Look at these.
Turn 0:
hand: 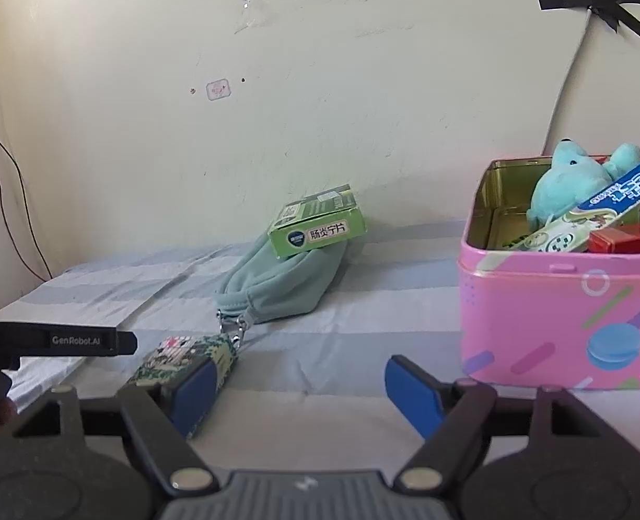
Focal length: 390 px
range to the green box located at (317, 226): 32.2 cm.
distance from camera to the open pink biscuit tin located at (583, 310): 14.1 cm.
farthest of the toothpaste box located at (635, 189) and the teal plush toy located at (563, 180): The teal plush toy.
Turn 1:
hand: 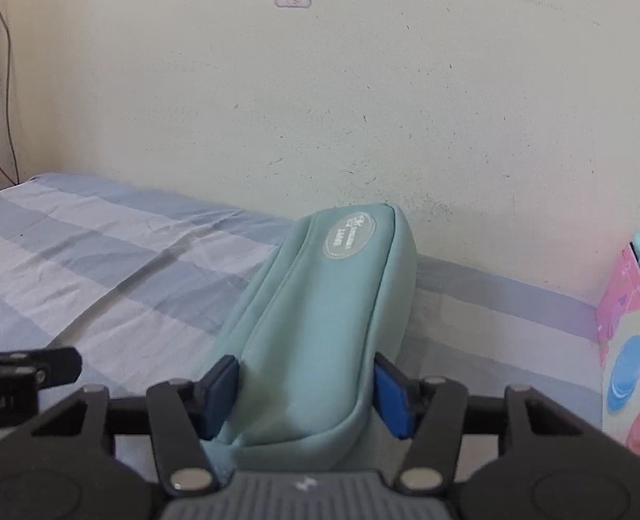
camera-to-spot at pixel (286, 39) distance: 28.9 cm.
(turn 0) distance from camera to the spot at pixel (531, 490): 4.8 cm.
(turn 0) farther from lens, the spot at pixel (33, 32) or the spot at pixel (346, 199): The spot at pixel (33, 32).
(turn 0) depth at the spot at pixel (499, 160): 40.1 cm.
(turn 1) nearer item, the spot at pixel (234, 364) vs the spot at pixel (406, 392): The spot at pixel (406, 392).
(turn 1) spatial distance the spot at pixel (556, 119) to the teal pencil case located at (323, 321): 24.3 cm.
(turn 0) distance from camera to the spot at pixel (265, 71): 44.3 cm.
